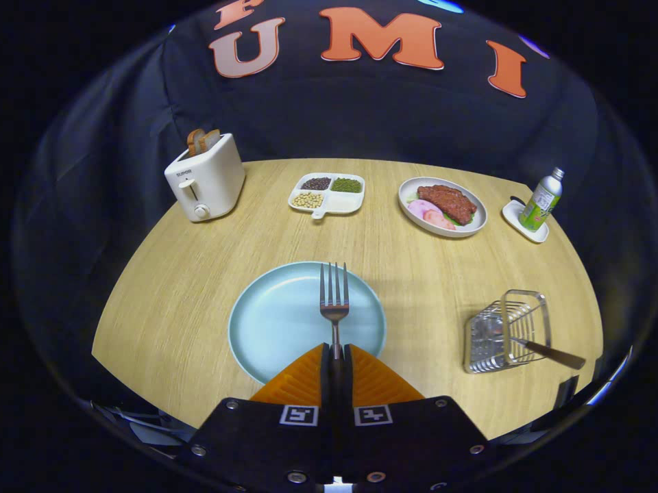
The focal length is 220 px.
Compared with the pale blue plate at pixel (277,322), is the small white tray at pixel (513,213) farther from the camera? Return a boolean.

True

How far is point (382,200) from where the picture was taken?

0.476 m.

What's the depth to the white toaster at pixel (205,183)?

0.375 m.

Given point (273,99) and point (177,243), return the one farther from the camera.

Point (273,99).

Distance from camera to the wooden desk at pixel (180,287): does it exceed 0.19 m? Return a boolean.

True

